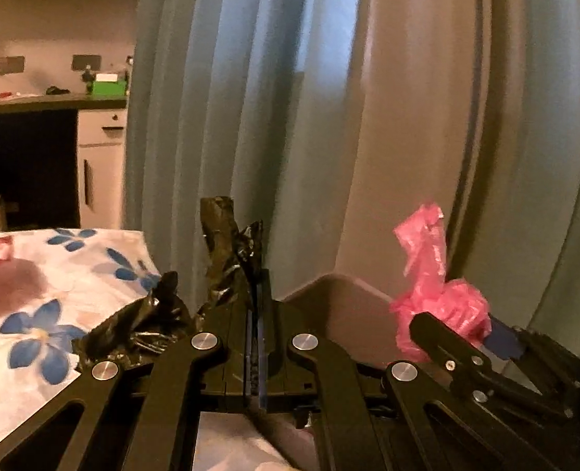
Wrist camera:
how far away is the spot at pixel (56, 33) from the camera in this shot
roughly 107.4 cm

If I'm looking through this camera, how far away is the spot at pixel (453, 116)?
roughly 34.2 cm

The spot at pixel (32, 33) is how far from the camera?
roughly 97.2 cm

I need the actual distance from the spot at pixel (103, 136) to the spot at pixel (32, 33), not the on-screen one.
roughly 86.3 cm

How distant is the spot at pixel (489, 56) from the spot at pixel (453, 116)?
roughly 10.0 cm

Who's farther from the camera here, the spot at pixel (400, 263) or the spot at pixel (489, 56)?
the spot at pixel (400, 263)

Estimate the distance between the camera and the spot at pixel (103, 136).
roughly 108.2 cm

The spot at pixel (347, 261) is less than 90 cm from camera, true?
yes

